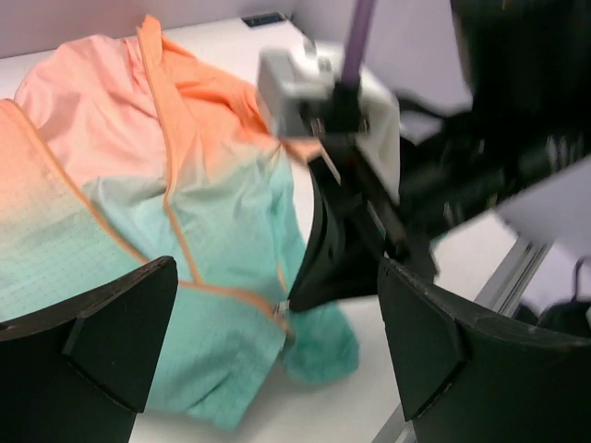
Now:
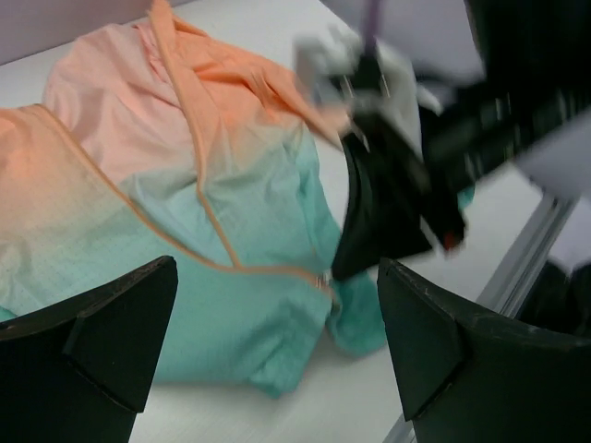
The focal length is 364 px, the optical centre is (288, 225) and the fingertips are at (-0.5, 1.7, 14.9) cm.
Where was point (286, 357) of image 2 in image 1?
[230, 392]
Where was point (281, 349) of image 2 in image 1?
[226, 382]
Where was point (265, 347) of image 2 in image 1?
[208, 378]
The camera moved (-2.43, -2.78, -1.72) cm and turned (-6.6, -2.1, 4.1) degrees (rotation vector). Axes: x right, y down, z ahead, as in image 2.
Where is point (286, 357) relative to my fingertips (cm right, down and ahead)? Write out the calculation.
In image 1: (230, 392)
Lens distortion: small
Corrected for the turn = (230, 392) rotated by (6.6, 2.1, -4.1) degrees = (256, 346)
Parallax in x = 256 − 286 = -30 px
Pixels from centre = 256 − 288 = -32 px
Depth = (focal length × move right − pixels from centre × move ahead) / parallax = (364 × (-2.43) − (-32) × (-1.72)) / (-30) = (-884.52 − 55.04) / (-30) = -939.56 / (-30) = 31.3 cm
Right of the camera ≈ -0.2 cm
Down from the camera ≈ 11.5 cm
From the fingertips = (right, down, depth) − fingertips = (-0.2, 11.5, 31.3) − (-0.5, 1.7, 14.9) = (0.3, 9.8, 16.4) cm
Between the fingers? no
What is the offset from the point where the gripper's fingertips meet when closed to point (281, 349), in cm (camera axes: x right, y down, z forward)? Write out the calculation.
In image 1: (226, 382)
Lens distortion: small
Corrected for the turn = (226, 382) rotated by (6.6, 2.1, -4.1) degrees = (251, 337)
Parallax in x = 251 − 281 = -30 px
Pixels from centre = 251 − 288 = -37 px
Depth = (focal length × move right − pixels from centre × move ahead) / parallax = (364 × (-2.43) − (-37) × (-1.72)) / (-30) = (-884.52 − 63.64) / (-30) = -948.16 / (-30) = 31.6 cm
Right of the camera = (x − centre x) × depth / focal length = (281 − 288) × 31.6 / 364 = -0.6 cm
Down from the camera = (y − centre y) × depth / focal length = (349 − 225) × 31.6 / 364 = 10.8 cm
From the fingertips = (right, down, depth) − fingertips = (-0.6, 10.8, 31.6) − (-0.5, 1.7, 14.9) = (-0.1, 9.1, 16.7) cm
Between the fingers? no
